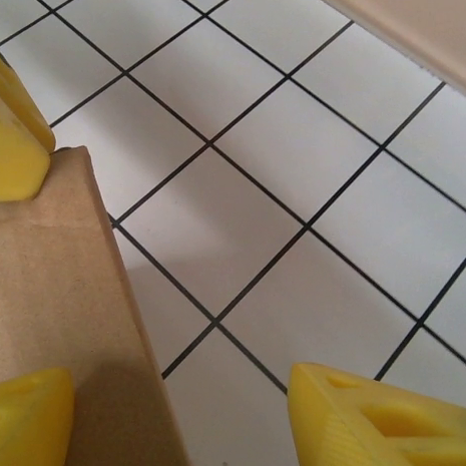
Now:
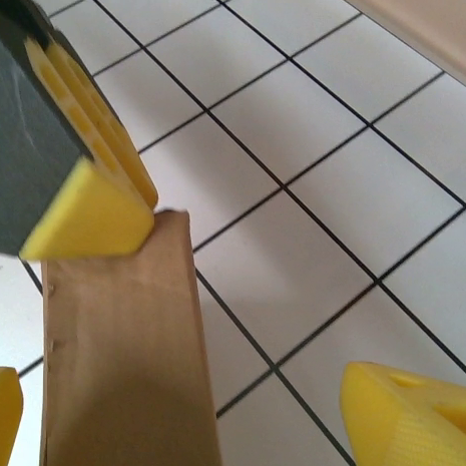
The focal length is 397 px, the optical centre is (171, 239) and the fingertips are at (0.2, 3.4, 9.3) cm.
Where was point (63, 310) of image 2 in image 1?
out of view
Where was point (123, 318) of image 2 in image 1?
[32, 265]
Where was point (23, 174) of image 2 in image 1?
out of view
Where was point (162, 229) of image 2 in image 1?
[61, 168]
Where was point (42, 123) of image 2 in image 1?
out of view
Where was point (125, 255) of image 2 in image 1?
[23, 199]
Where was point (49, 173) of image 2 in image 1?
out of view
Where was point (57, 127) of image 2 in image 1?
out of view
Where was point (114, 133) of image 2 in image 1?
out of view
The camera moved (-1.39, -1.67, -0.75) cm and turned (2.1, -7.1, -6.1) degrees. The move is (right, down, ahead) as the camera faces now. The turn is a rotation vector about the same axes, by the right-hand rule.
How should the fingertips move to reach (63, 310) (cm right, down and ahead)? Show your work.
Match in image 1: out of view, so can't triangulate
Depth by eye ≈ 12.0 cm
Right of the camera = (x − centre x) × depth ÷ focal length = (63 − 171) × 12.0 ÷ 397 = -3.3 cm
Down from the camera = (y − centre y) × depth ÷ focal length = (310 − 239) × 12.0 ÷ 397 = 2.1 cm
Offset = (right, down, depth) − fingertips = (-3.3, 2.1, 12.0) − (0.2, 3.4, 9.3) = (-3.5, -1.3, 2.7) cm
Between the fingers? no
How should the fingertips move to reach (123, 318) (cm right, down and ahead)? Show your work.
Match in image 1: (32, 265)
Lens distortion: small
Corrected for the turn = (32, 265) rotated by (-2.1, 7.1, 6.1) degrees = (82, 267)
Parallax in y = 267 − 318 = -51 px
Pixels from centre = 267 − 239 = 28 px
Depth = (focal length × move down − pixels from centre × move ahead) ÷ parallax = (397 × (-1.67) − 28 × (-0.75)) ÷ (-51) = (-662.99 − (-21)) ÷ (-51) = -641.99 ÷ (-51) = 12.6 cm
Right of the camera = (x − centre x) × depth ÷ focal length = (123 − 171) × 12.6 ÷ 397 = -1.5 cm
Down from the camera = (y − centre y) × depth ÷ focal length = (318 − 239) × 12.6 ÷ 397 = 2.5 cm
Offset = (right, down, depth) − fingertips = (-1.5, 2.5, 12.6) − (0.2, 3.4, 9.3) = (-1.7, -0.9, 3.3) cm
Between the fingers? no
